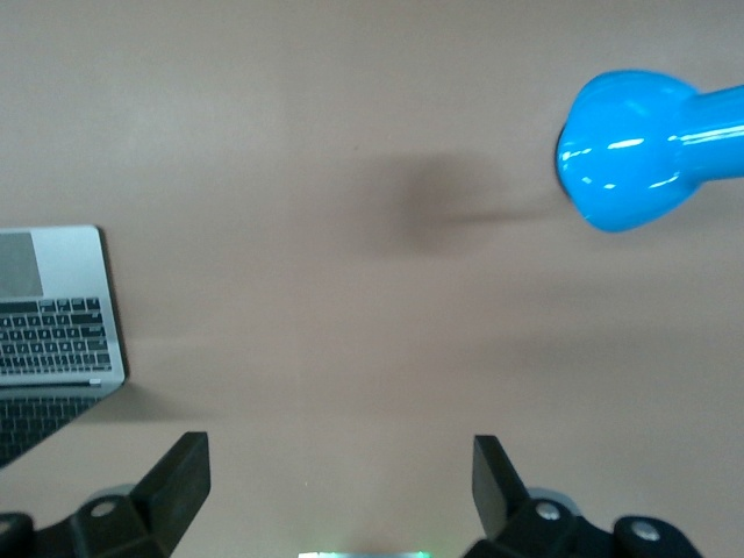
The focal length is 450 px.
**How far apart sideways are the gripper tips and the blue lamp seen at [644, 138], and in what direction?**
187 millimeters right, more or less.

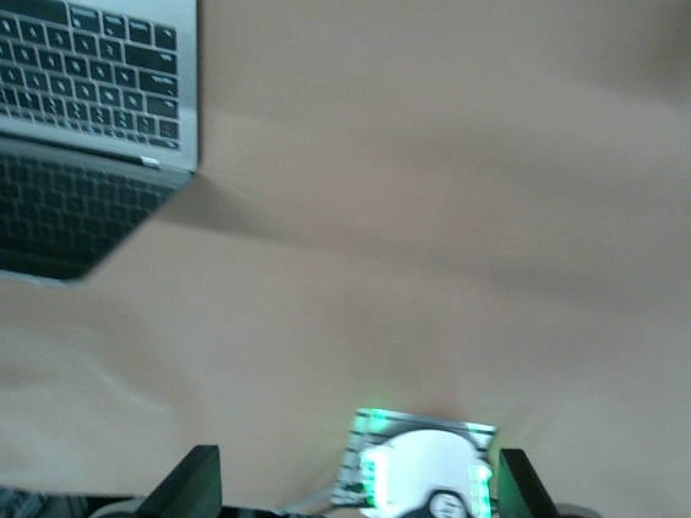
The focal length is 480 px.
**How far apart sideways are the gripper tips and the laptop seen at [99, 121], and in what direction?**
248 millimeters left, more or less.

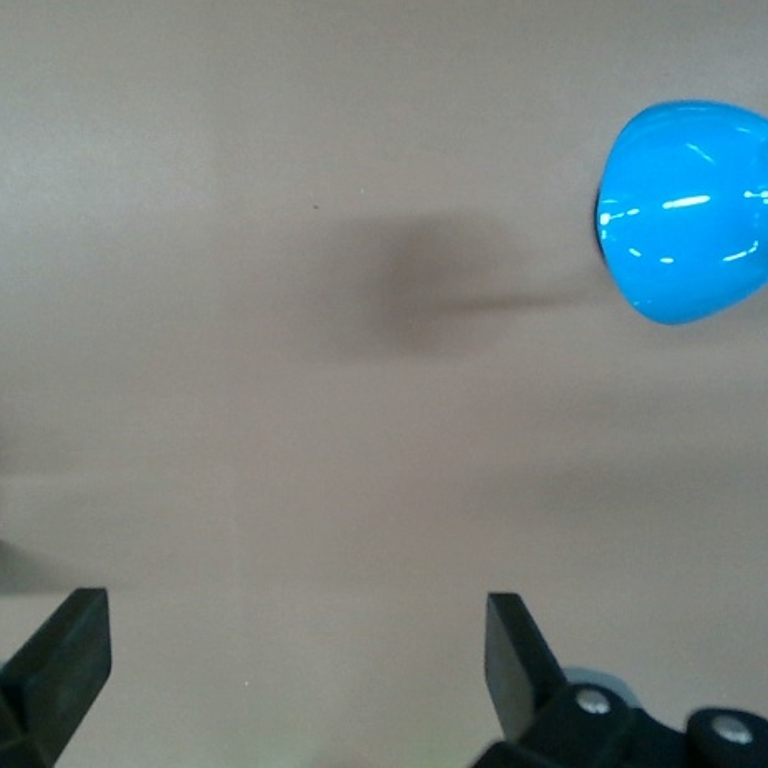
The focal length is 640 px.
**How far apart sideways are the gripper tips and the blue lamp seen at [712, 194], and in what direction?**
184 millimeters right, more or less.

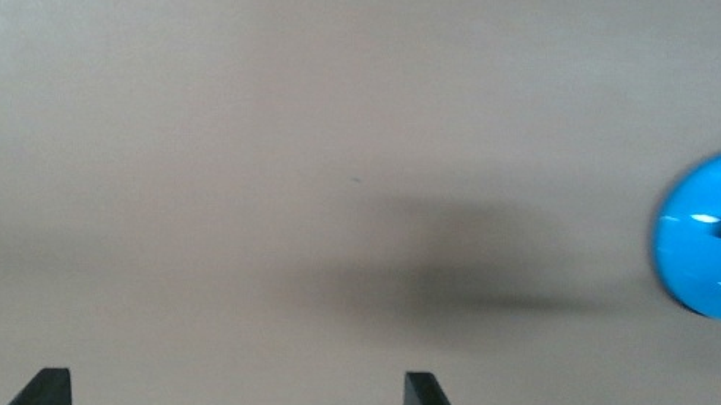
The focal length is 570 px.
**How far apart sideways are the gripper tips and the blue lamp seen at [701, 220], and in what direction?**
340 millimeters right, more or less.

